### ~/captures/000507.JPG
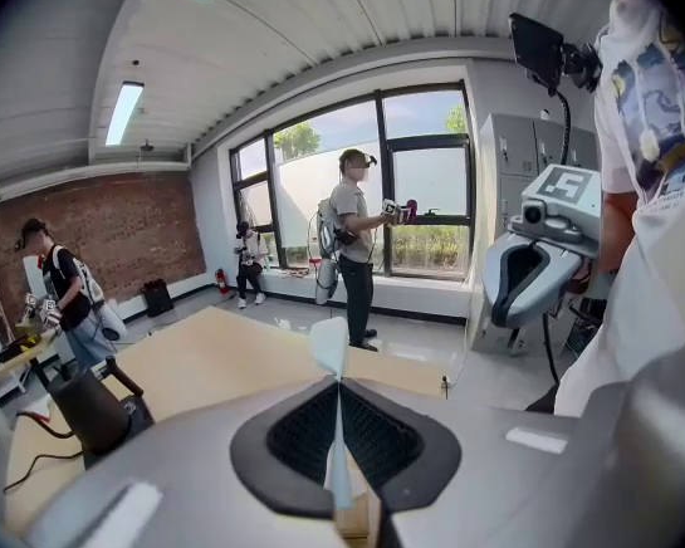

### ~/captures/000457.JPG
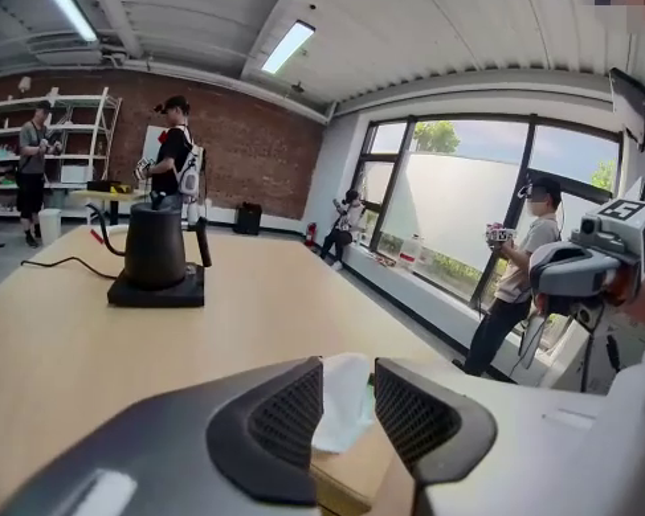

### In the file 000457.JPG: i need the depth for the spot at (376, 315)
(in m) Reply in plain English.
About 0.52 m.

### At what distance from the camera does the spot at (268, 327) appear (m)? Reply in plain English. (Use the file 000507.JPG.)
Estimated at 0.63 m.

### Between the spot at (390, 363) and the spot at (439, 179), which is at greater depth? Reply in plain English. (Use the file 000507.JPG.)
The spot at (439, 179).

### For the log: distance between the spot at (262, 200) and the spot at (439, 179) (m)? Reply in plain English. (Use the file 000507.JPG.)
My estimate is 2.62 m.

